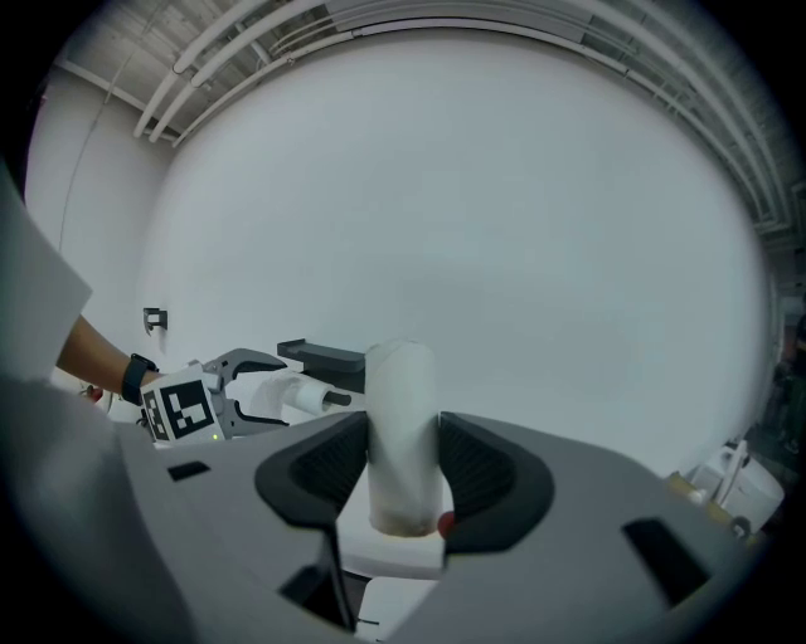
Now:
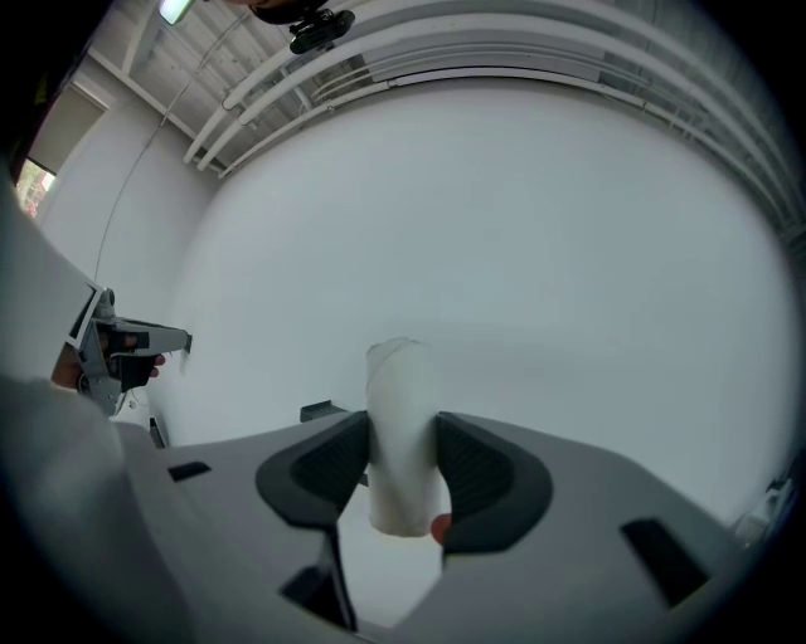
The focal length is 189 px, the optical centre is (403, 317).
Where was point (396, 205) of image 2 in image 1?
[355, 152]
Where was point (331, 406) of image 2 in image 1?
[307, 344]
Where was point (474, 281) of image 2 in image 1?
[427, 218]
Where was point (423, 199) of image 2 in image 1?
[382, 145]
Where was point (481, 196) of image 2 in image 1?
[437, 142]
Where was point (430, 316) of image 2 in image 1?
[388, 251]
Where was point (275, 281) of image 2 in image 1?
[242, 237]
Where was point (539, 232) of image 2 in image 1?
[491, 174]
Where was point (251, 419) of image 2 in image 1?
hidden
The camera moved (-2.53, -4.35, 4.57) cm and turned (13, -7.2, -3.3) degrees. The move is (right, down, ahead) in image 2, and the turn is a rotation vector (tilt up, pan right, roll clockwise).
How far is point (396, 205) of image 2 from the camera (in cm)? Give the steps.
In image 1: (355, 152)
Lens distortion: too large to triangulate
Estimated depth ~ 41.6 cm
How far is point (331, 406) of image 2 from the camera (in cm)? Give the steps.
In image 1: (307, 344)
Lens distortion: too large to triangulate
Estimated depth ~ 33.9 cm
